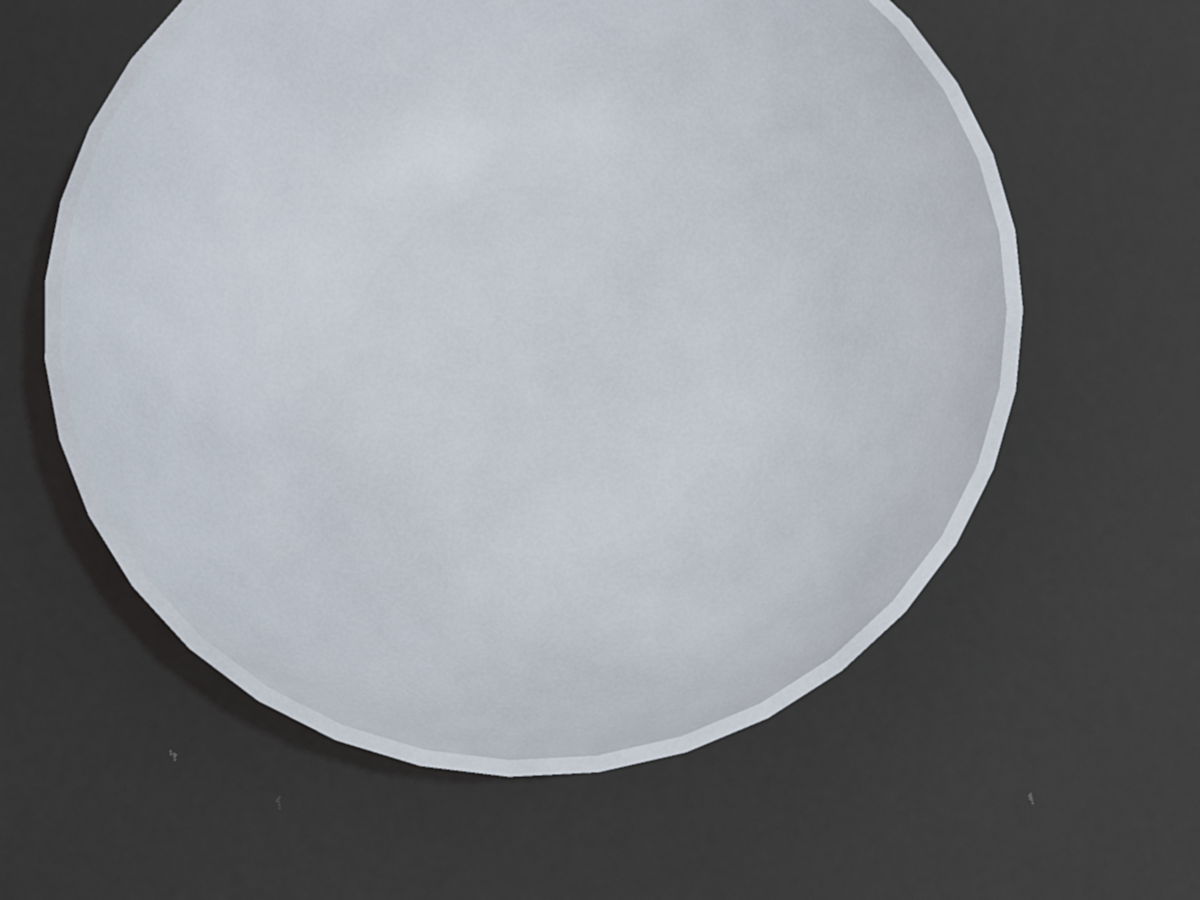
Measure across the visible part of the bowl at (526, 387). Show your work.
Real size ~ 18.2 cm
Edges: (50, 387), (1015, 387)
Size in pixels = 1015 - 50 = 965 px
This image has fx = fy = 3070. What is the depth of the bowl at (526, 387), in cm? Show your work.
Depth = focal length * real size / size in pixels = 3070 * 18.2 / 965 = 57.9 cm
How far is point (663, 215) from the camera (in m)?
0.635
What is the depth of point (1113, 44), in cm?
65.0
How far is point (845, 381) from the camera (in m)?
0.615
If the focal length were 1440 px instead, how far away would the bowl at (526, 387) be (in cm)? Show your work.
Depth = focal length * real size / size in pixels = 1440 * 18.2 / 965 = 27.2 cm
